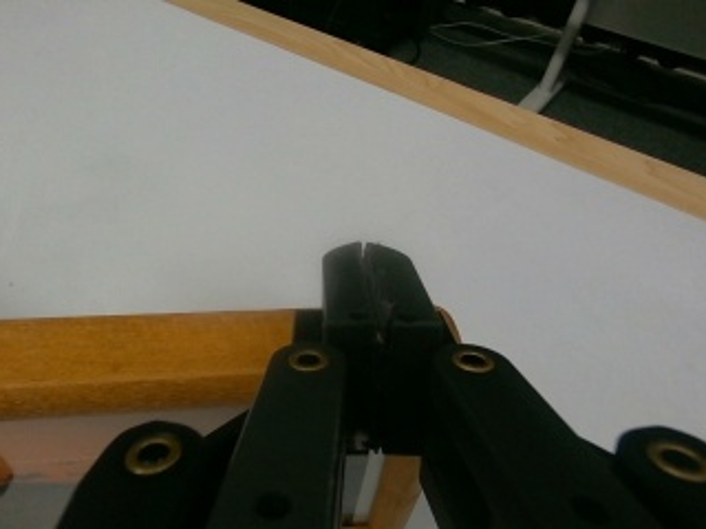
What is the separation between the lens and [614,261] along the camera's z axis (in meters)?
0.310

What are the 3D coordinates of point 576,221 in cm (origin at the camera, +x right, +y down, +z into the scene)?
(14.8, -2.9, 33.0)

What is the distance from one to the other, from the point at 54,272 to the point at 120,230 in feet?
0.146

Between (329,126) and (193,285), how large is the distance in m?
0.177

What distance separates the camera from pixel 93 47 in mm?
423

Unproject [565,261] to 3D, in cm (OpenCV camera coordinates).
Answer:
(13.0, -0.2, 30.5)

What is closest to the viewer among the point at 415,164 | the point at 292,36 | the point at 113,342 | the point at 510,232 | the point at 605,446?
the point at 113,342

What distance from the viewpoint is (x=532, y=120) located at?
0.440m

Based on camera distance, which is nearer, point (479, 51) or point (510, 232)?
point (510, 232)

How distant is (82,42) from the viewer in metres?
0.425

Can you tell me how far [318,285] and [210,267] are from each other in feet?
0.208

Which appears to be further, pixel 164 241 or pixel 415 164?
pixel 415 164

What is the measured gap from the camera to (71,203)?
0.292m

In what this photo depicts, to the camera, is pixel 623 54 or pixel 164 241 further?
pixel 623 54

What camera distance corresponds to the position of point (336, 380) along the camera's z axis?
6.7cm

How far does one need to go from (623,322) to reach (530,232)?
76mm

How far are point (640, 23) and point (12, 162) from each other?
64.31 inches

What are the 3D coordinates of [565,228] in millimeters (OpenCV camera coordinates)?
(138, -24, 325)

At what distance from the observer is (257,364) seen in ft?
0.330

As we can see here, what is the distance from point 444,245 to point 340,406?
9.85 inches

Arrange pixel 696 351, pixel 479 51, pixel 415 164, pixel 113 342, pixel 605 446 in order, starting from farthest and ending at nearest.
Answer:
pixel 479 51, pixel 415 164, pixel 696 351, pixel 605 446, pixel 113 342

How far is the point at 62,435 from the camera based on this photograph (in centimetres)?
9.7

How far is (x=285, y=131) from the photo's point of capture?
1.197ft
